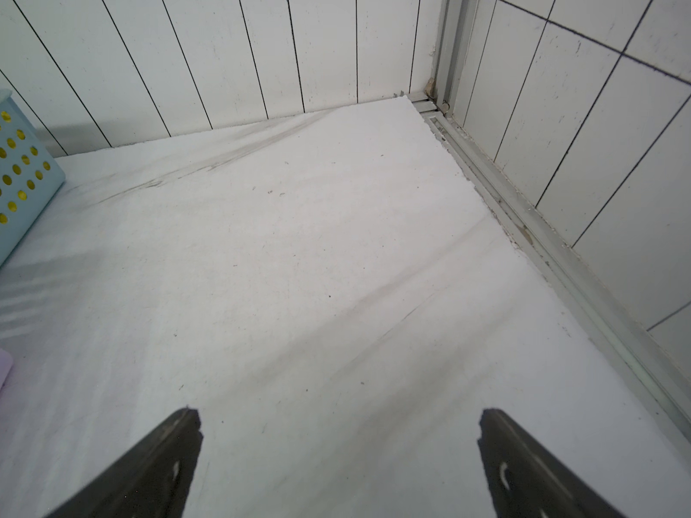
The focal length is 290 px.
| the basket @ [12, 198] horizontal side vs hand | Left |
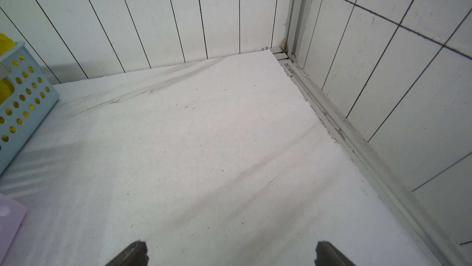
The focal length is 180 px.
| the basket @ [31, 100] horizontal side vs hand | Left |
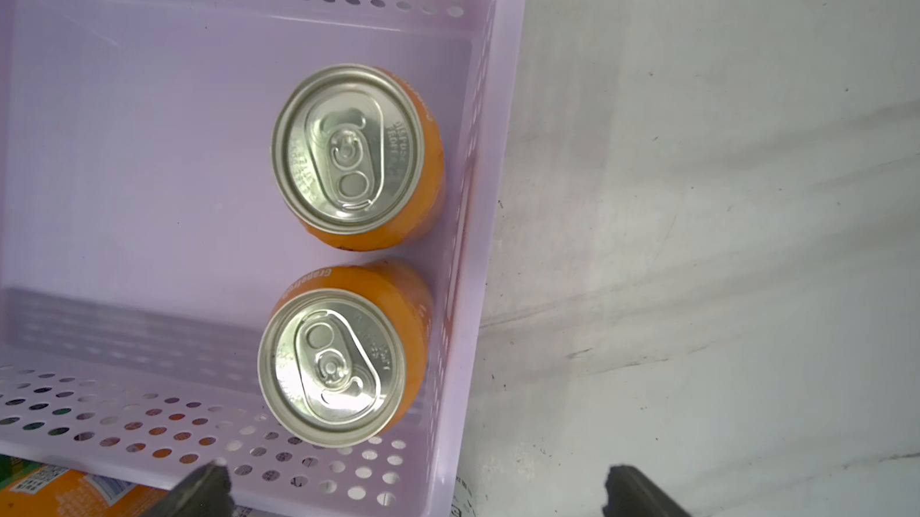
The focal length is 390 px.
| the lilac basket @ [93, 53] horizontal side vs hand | Left |
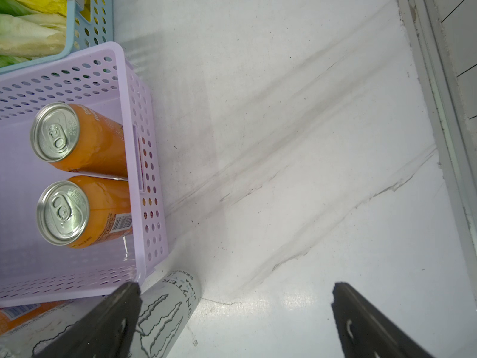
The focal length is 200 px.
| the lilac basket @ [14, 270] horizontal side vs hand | Left |
